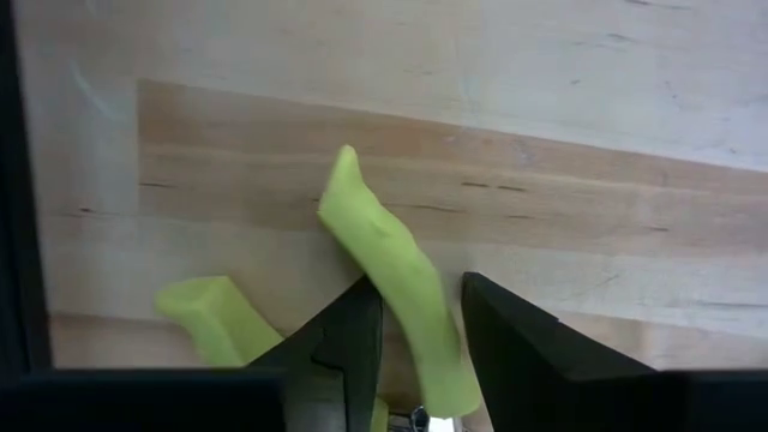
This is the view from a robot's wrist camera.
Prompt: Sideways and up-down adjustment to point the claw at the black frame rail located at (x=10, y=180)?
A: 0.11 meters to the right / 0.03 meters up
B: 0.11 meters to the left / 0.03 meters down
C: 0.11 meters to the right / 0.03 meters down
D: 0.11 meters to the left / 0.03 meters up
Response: D

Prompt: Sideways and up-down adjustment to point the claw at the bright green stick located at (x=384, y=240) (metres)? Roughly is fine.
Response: 0.01 meters to the left / 0.02 meters up

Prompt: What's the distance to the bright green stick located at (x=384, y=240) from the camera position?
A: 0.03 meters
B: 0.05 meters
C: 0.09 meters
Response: C

